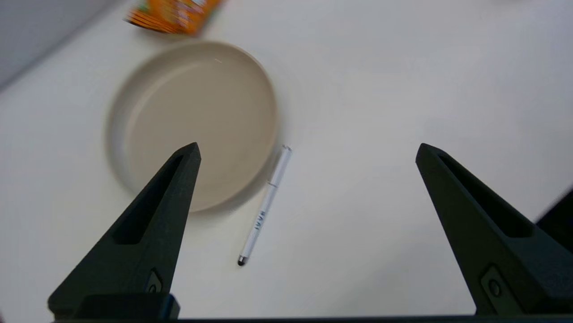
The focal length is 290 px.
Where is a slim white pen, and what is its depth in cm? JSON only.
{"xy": [273, 182], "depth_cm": 32.6}
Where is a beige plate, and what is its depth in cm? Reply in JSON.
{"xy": [195, 97], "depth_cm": 35.7}
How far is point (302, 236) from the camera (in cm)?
30.9
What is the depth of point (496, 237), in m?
0.075
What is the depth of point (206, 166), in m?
0.335
